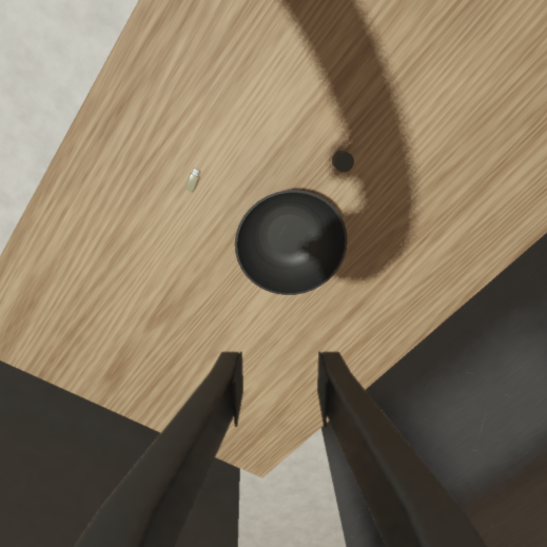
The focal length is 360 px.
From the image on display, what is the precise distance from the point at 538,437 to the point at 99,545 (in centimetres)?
69.8

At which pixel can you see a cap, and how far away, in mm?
[343,161], 418 mm

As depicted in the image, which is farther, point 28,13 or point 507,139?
point 28,13

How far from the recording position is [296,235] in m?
0.471

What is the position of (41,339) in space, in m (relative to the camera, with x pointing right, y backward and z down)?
(-0.339, -0.525, 0.097)

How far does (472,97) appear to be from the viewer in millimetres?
411

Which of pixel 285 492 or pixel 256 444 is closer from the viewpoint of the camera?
pixel 256 444

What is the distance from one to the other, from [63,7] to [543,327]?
4.133ft

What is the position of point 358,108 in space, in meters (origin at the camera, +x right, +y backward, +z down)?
(0.099, -0.409, -0.191)

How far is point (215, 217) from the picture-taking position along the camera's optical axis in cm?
45.8

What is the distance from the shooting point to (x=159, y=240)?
0.468m

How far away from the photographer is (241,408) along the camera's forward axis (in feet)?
2.001

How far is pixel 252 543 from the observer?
192.9 cm

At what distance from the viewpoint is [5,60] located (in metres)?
0.900

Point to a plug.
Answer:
[192, 180]

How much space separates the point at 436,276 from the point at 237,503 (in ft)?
1.963

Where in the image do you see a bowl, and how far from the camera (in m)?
(291, 242), 0.475 m

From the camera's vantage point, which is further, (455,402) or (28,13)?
(28,13)

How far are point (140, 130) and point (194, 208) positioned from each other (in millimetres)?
105

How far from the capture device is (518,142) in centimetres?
43.7
